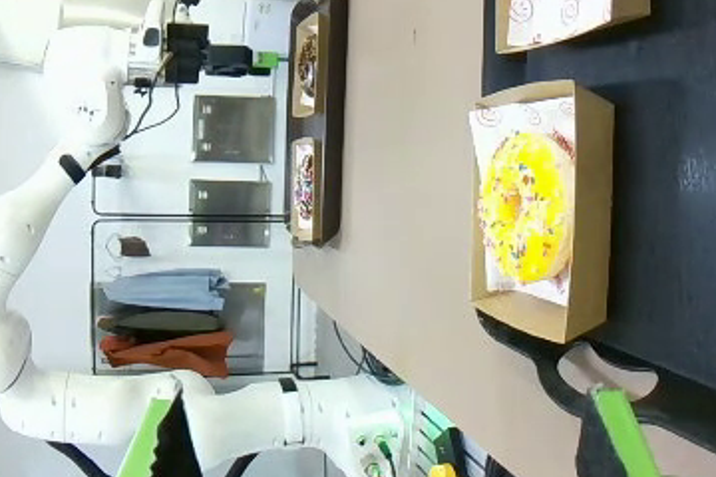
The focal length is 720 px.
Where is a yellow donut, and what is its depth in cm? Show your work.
Location: (530, 181)
Opposite edges: (527, 134), (527, 281)
Size in pixels = 281 − 134 = 147 px
Real size ≈ 8.7 cm
Depth = focal length × real size ÷ size in pixels = 720 × 8.7 ÷ 147 = 42.6 cm
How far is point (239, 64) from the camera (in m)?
1.038
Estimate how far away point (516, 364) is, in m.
0.498
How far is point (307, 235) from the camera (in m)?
1.013
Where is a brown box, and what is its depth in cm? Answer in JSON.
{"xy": [547, 320], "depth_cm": 39.9}
